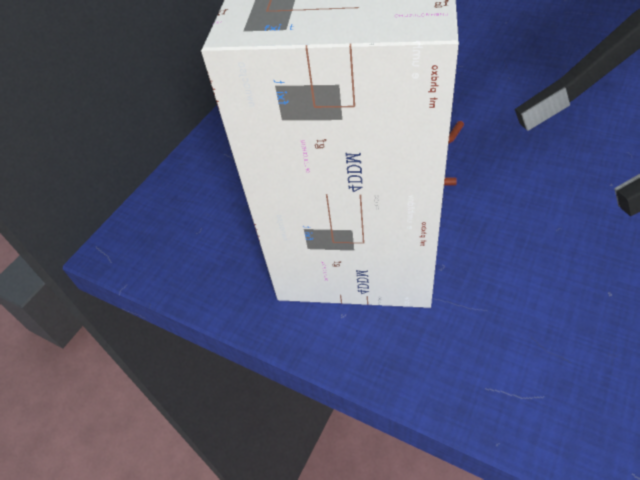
Let me check the distance from pixel (536, 134) to the box at (340, 139). Report lengths in centimetres. Return JSON. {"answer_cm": 24.9}
From pixel (460, 79), how far is pixel (173, 310)? Report lengths in centimetres. Return JSON. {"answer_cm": 31.5}
Compute the depth of the box at (340, 139) in camera coordinates. Report lengths in centimetres. Return JSON. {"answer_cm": 23.5}
Could you estimate how much farther pixel (460, 79) is from the camera than pixel (312, 15)? Report lengths in centimetres. Return JSON. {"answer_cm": 26.0}
is pixel (173, 310) closer than 70 cm to the camera
Return JSON. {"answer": true}
